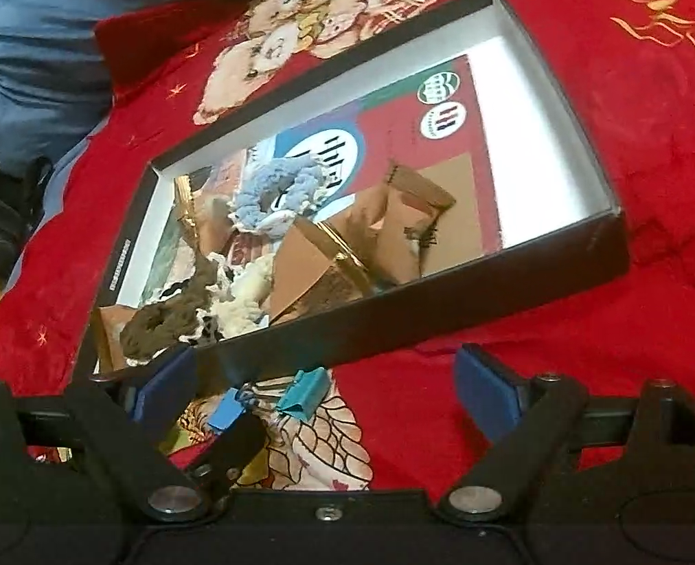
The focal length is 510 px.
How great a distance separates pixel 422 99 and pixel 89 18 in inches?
20.83

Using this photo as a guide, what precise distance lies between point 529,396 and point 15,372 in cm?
45.4

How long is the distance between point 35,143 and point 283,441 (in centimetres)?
71.1

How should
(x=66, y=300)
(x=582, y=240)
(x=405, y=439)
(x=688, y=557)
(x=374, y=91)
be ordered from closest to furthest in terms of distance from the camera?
(x=688, y=557) → (x=582, y=240) → (x=405, y=439) → (x=374, y=91) → (x=66, y=300)

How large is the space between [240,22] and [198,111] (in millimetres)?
191

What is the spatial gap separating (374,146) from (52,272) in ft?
1.18

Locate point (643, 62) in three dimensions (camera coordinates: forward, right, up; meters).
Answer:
(0.234, 0.169, 0.118)

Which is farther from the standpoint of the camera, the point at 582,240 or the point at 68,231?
the point at 68,231

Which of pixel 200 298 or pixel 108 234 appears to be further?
pixel 108 234

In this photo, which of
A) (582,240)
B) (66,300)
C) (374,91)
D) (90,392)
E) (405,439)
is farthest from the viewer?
(66,300)

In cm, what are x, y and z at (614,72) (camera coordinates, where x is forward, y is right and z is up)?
(24.1, 15.2, 11.3)

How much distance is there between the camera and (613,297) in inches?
7.35

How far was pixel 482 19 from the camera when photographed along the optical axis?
306 mm

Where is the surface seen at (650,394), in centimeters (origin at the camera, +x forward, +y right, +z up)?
(8.3, 5.7, -2.3)

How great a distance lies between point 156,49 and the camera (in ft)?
2.05

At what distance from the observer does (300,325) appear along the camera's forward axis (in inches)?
8.67

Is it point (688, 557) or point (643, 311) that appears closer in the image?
point (688, 557)

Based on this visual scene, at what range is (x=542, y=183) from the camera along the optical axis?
233 mm

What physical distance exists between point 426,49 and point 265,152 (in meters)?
0.14

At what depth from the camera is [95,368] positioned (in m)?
0.31

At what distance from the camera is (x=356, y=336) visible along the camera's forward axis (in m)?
0.23

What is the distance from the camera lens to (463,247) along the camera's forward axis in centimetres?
23.6

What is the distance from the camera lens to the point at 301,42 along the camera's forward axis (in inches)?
18.42
